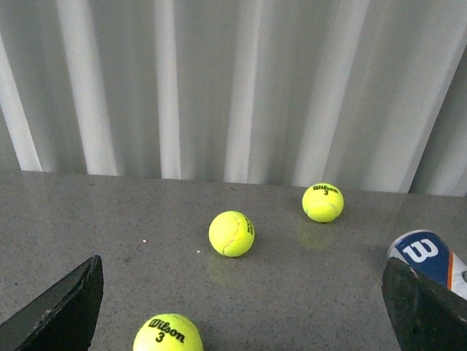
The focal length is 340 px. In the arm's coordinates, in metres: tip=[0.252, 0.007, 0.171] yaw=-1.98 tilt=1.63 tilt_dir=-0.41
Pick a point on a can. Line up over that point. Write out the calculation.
Can: pixel (421, 249)
Spot straight below the gripper: below the picture
Error right in the picture ≈ 0.259 m
Error up in the picture ≈ 0.266 m
Picture right, in the arm's axes = (cos(yaw), sin(yaw)) = (cos(-1.98), sin(-1.98)) = (-0.398, -0.917)
Picture up, in the arm's axes = (-sin(yaw), cos(yaw)) = (0.917, -0.398)
Move = error right × picture right + error up × picture up = 0.259 × (-0.398, -0.917) + 0.266 × (0.917, -0.398) = (0.141, -0.343) m
Target = tip + move = (0.252, 0.007) + (0.141, -0.343) = (0.393, -0.336) m
Distance to move = √(0.141² + (-0.343)²) = 0.371 m
Lined up to begin with (within 0.02 m)? 0.371 ≥ 0.02, so no
